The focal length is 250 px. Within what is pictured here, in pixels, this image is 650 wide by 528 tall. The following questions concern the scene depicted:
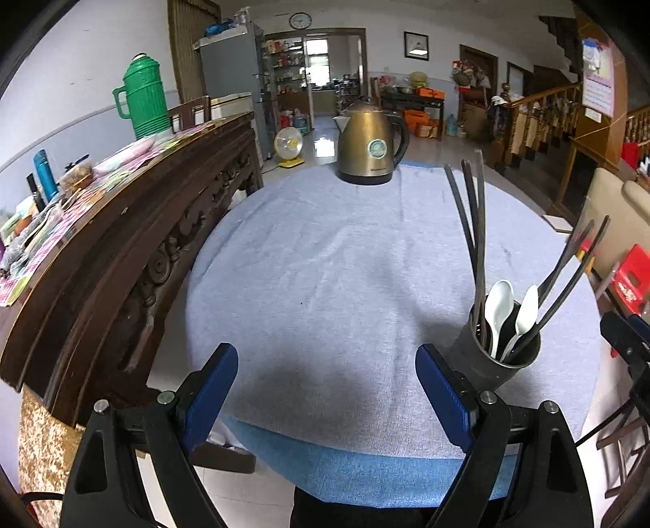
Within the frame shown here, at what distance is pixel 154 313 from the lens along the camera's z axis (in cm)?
31.6

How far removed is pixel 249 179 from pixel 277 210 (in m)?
0.396

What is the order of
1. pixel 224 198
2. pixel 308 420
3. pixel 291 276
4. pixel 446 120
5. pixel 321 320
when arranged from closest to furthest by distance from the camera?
pixel 308 420
pixel 321 320
pixel 291 276
pixel 224 198
pixel 446 120

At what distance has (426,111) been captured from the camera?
3386mm

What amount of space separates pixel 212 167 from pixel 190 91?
7.616 feet

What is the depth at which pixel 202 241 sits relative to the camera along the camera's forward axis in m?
0.482

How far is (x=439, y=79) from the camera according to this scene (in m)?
3.168

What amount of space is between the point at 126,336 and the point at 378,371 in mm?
327

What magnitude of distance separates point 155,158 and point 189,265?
21.8 centimetres

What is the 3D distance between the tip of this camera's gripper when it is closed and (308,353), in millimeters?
169

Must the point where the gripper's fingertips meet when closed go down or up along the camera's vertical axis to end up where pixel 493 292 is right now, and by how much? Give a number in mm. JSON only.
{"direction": "up", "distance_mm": 23}

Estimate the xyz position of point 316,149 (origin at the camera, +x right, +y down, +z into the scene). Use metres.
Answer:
(-0.107, -1.693, 2.963)

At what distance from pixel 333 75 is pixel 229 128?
457.0cm

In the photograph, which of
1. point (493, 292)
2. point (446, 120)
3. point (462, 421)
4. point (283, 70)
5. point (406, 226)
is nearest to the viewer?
point (462, 421)

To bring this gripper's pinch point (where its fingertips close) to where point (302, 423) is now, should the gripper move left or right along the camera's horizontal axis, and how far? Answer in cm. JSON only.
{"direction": "left", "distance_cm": 2.3}

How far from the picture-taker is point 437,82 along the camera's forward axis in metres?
3.220

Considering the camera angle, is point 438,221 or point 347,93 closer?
point 438,221

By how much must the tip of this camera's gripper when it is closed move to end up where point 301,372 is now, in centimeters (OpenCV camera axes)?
(-2.6, 7.3, 14.1)

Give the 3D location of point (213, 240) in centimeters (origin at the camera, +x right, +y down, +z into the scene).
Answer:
(-23.0, -7.8, 47.7)

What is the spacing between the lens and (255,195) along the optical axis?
0.614 meters

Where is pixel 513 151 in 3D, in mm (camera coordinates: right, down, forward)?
(2412, -1625, 2187)

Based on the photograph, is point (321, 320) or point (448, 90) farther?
point (448, 90)

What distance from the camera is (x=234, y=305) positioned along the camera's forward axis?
1.149ft

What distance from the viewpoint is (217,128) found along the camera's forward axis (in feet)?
1.636

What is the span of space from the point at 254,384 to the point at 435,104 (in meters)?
4.529

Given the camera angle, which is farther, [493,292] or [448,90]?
[448,90]

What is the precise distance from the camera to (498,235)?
43.4 centimetres
